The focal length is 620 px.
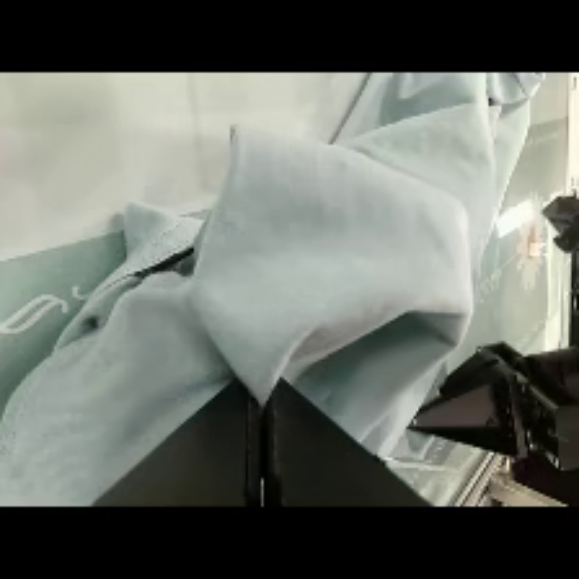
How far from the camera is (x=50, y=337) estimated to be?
0.686 feet

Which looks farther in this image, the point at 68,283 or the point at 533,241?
the point at 533,241

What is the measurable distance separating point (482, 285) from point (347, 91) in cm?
27.8

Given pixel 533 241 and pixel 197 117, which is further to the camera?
pixel 533 241

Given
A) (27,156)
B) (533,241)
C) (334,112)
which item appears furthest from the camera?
(533,241)

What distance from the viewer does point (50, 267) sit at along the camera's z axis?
0.207m

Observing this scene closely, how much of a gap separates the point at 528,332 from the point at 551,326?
0.340ft

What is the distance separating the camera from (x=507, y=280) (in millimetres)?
621

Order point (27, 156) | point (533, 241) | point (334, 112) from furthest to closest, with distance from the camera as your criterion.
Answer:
point (533, 241), point (334, 112), point (27, 156)

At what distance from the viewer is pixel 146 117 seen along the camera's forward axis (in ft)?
0.769

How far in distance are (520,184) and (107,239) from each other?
0.520m

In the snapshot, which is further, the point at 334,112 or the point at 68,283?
the point at 334,112

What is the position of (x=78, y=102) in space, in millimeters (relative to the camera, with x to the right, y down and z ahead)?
(-65, -67, 210)

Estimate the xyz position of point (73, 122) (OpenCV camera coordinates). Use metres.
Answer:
(-0.066, -0.060, 0.209)

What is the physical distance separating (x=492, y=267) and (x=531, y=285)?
0.139m

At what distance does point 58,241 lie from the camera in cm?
20.9

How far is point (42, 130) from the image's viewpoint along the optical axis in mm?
201

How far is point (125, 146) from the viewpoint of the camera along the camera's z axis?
228mm

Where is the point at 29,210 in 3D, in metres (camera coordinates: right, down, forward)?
(-0.077, -0.029, 0.199)

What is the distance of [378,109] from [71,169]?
222mm

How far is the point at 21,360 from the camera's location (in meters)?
0.201

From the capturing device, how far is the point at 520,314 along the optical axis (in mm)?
669

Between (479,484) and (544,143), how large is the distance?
37.6cm
